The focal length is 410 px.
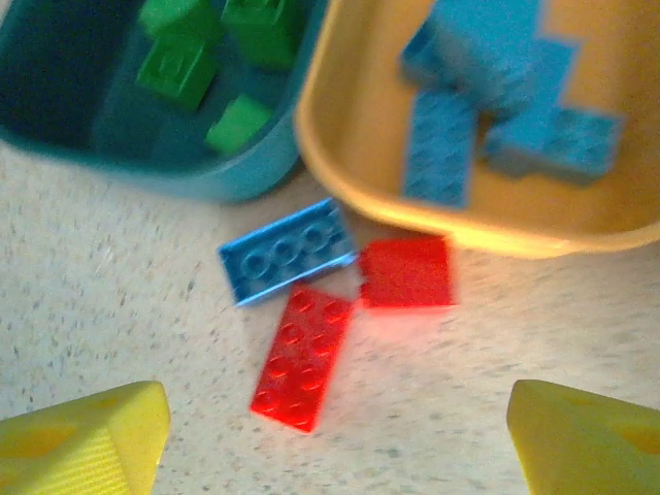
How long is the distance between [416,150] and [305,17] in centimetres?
10.6

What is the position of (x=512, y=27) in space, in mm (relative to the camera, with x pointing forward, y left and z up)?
(167, -76, 94)

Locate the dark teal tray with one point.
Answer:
(187,175)

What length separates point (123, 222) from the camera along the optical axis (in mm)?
240

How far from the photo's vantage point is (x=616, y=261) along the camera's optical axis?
20.1 centimetres

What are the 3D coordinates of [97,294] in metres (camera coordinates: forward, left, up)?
(0.231, 0.135, -0.025)

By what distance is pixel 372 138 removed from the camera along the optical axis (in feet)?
0.75

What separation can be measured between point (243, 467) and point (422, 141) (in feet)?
0.61

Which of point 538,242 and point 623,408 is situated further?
point 538,242

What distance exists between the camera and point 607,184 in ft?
0.67

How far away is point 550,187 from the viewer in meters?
0.21

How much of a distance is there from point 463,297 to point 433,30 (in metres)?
0.13

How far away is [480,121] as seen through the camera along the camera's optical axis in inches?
8.51

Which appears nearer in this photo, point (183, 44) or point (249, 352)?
point (249, 352)

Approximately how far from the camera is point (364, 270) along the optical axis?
0.611ft

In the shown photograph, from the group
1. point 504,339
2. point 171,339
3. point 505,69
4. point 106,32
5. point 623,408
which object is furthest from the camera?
point 106,32

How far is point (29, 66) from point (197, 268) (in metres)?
0.14

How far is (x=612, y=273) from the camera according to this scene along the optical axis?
200 millimetres

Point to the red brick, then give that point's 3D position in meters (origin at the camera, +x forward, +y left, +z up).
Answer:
(302, 358), at (0.187, 0.013, -0.049)
